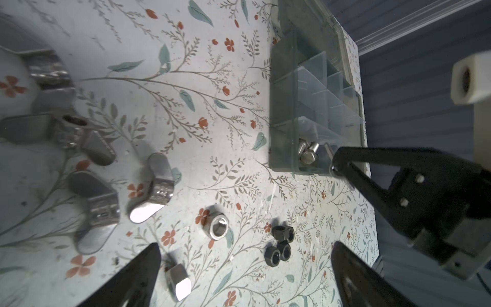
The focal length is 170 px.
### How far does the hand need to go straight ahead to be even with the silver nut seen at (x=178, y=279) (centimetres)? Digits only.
2.1

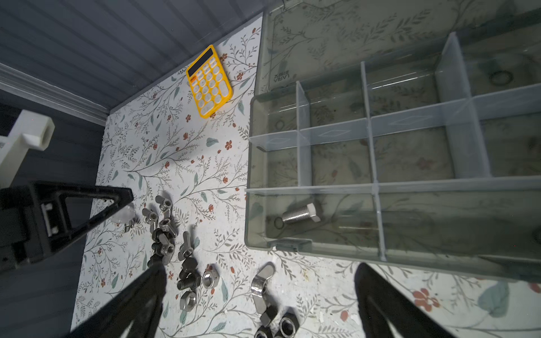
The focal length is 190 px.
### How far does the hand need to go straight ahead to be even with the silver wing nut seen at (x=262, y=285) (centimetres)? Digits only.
9.4

